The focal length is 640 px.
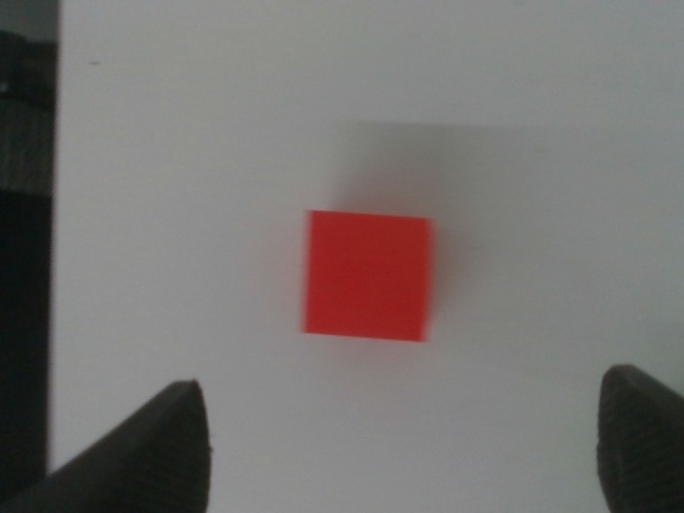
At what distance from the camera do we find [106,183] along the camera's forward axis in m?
0.321

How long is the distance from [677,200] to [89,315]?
28.5 centimetres

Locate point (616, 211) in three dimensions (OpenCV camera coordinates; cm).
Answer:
(12.9, -2.1, 29.6)

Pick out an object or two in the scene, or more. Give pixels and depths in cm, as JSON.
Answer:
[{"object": "red cube", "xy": [368, 275], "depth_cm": 25.5}]

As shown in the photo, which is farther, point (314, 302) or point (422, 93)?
point (422, 93)

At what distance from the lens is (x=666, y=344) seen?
29.2 centimetres

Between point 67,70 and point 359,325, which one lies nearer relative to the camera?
point 359,325

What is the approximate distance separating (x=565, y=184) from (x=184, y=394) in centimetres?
23.8

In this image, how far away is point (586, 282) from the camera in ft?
0.974

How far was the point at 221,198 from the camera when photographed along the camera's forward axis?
0.314m

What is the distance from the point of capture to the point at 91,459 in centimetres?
9.0

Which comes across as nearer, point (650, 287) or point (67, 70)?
point (650, 287)

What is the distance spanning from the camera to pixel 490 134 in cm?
30.2

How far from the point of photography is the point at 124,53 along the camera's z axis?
0.321m

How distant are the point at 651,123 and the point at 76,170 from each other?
0.275 metres

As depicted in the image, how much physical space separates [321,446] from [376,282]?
9.9 centimetres

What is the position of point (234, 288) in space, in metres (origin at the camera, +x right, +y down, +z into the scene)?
(-0.051, 0.015, 0.312)

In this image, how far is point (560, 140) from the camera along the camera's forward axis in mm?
300
